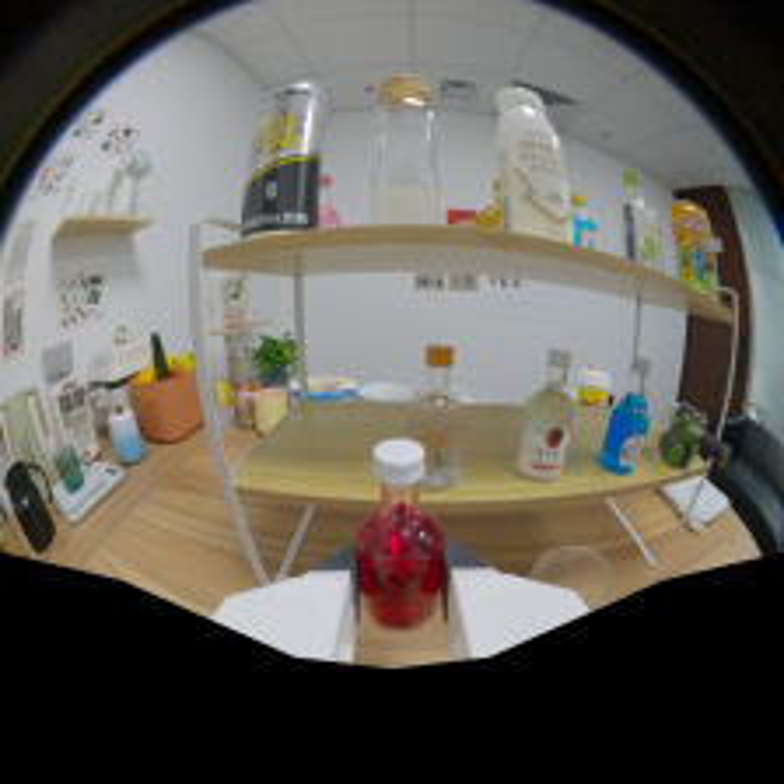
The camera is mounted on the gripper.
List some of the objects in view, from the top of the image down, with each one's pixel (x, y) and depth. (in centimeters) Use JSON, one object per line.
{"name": "clear glass bottle", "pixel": [491, 218], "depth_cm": 24.9}
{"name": "clear glass bottle", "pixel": [586, 232], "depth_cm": 23.2}
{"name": "yellow and white cup", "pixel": [593, 386], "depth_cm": 59.8}
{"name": "yellow and white cup", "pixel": [222, 390], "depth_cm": 64.0}
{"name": "yellow and white cup", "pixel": [271, 404], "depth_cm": 60.7}
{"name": "orange basket", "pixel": [166, 411], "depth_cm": 53.4}
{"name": "clear glass bottle", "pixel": [435, 418], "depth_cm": 19.1}
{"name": "clear glass bottle", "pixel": [547, 425], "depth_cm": 19.3}
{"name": "blue bottle", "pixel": [628, 425], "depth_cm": 19.1}

